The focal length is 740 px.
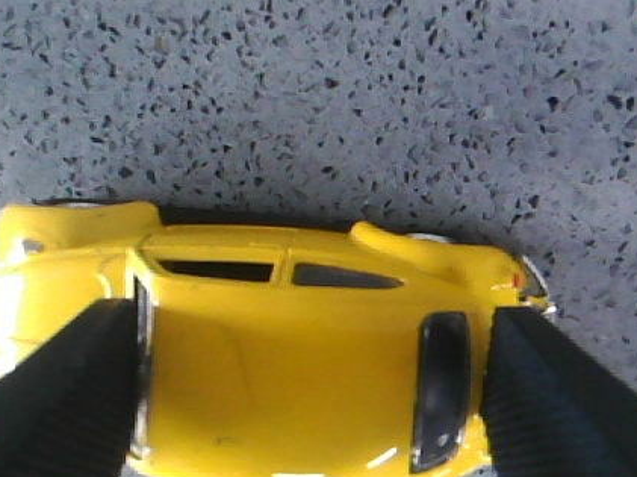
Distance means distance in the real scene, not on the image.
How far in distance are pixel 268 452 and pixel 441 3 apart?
8.9cm

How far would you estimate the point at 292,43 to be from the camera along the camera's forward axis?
0.486 feet

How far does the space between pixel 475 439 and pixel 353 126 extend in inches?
2.50

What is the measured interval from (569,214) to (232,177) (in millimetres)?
69

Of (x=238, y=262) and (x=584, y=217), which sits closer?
(x=238, y=262)

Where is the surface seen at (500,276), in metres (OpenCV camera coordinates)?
(0.032, 0.007, 0.133)

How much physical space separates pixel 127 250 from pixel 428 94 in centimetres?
6.6

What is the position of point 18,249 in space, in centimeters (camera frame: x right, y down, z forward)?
(-5.2, 0.2, 13.1)

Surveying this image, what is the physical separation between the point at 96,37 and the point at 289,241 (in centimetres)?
6.1

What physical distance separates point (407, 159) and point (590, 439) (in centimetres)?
7.7

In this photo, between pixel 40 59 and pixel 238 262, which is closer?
pixel 238 262

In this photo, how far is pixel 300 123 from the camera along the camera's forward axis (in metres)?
0.15

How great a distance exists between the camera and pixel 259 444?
11.8cm

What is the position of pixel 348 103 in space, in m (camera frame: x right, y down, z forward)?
(0.006, -0.027, 0.149)

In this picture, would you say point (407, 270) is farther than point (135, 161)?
No

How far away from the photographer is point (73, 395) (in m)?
0.09

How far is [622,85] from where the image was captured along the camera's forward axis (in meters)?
0.14

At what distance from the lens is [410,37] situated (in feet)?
0.48

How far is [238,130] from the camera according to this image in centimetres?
15.2

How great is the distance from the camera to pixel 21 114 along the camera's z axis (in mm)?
154

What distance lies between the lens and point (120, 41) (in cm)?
15.0
